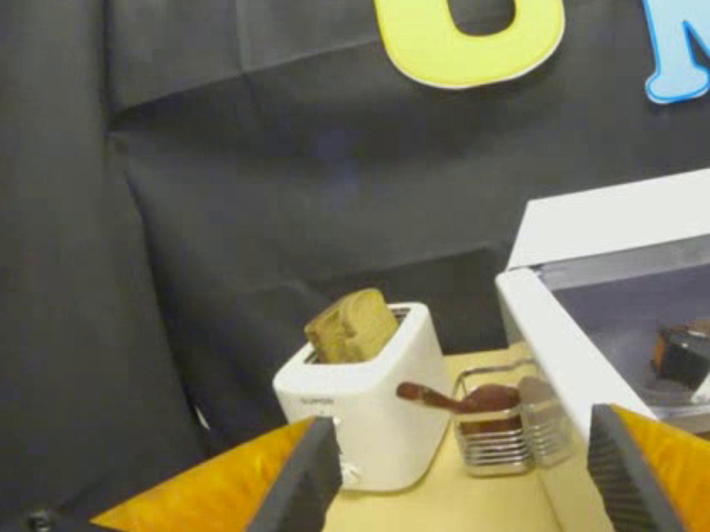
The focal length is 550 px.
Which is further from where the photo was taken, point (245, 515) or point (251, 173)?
point (251, 173)

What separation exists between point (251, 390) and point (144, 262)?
340 millimetres

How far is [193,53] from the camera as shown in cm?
87.3

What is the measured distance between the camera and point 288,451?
137 millimetres

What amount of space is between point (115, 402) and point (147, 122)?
1.826ft

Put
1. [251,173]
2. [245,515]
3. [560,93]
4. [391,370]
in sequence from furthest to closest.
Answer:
[251,173], [560,93], [391,370], [245,515]

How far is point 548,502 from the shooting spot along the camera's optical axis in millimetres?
493

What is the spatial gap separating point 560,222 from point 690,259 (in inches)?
7.38

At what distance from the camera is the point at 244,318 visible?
979mm

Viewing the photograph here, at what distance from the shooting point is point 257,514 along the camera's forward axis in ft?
0.347

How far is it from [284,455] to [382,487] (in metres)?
0.494

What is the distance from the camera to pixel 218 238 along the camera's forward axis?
36.87 inches

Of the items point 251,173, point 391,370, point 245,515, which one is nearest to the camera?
point 245,515

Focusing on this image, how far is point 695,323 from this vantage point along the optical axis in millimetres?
417

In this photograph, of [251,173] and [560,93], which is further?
[251,173]

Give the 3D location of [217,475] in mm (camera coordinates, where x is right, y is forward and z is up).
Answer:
(-35, 121, -59)

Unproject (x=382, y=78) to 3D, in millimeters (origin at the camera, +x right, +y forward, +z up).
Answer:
(39, 832, 345)

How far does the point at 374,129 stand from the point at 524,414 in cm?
57.2

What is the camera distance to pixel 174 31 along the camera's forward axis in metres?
0.872

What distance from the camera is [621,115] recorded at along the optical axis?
2.546 feet

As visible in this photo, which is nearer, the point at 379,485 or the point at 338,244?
the point at 379,485

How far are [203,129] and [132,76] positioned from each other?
0.637 feet

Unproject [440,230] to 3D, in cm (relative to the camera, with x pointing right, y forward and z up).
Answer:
(13.9, 87.1, 6.5)
